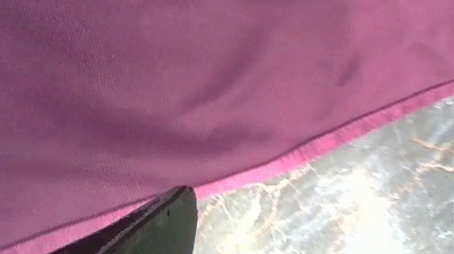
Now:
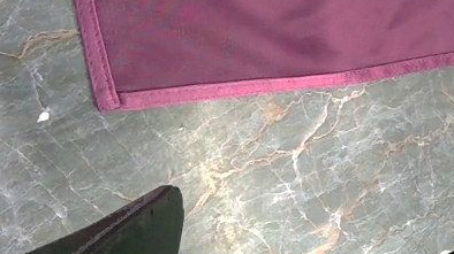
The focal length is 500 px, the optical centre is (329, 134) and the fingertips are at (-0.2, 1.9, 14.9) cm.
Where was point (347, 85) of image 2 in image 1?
[284, 170]
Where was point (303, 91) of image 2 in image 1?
[223, 191]
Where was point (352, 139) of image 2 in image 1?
[295, 226]
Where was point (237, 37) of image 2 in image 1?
[109, 153]
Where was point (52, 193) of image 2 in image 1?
out of view
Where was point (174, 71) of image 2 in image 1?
[16, 223]
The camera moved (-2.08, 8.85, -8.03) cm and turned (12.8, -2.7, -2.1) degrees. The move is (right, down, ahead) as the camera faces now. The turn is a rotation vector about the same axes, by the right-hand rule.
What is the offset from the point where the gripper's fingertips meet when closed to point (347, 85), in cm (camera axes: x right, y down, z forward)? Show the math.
Match in image 1: (284, 170)
Lens distortion: small
Corrected for the turn = (284, 170) rotated by (-12.8, 2.7, 2.1) degrees = (303, 284)
Parallax in y = 284 - 85 = 199 px
Pixels from centre = 284 - 134 = 150 px
Depth = (focal length · move down - pixels from centre · move ahead) / parallax = (500 · 8.85 - 150 · (-8.03)) / 199 = (4425 - (-1204.5)) / 199 = 5629.5 / 199 = 28.3 cm
Right of the camera = (x - centre x) · depth / focal length = (347 - 329) · 28.3 / 500 = 1.0 cm
Down from the camera = (y - centre y) · depth / focal length = (85 - 134) · 28.3 / 500 = -2.8 cm
From the fingertips = (right, down, depth) - fingertips = (1.0, -2.8, 28.3) - (-0.2, 1.9, 14.9) = (1.2, -4.7, 13.4) cm
If I closed now, would that point be between the fingertips? no
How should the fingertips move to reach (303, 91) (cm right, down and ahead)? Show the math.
Match in image 1: (223, 191)
Lens distortion: small
Corrected for the turn = (223, 191) rotated by (-12.8, 2.7, 2.1) degrees = (238, 304)
Parallax in y = 304 - 91 = 213 px
Pixels from centre = 304 - 134 = 170 px
Depth = (focal length · move down - pixels from centre · move ahead) / parallax = (500 · 8.85 - 170 · (-8.03)) / 213 = (4425 - (-1365.1)) / 213 = 5790.1 / 213 = 27.2 cm
Right of the camera = (x - centre x) · depth / focal length = (303 - 329) · 27.2 / 500 = -1.4 cm
Down from the camera = (y - centre y) · depth / focal length = (91 - 134) · 27.2 / 500 = -2.3 cm
From the fingertips = (right, down, depth) - fingertips = (-1.4, -2.3, 27.2) - (-0.2, 1.9, 14.9) = (-1.2, -4.2, 12.3) cm
If I closed now, would that point be between the fingertips? no
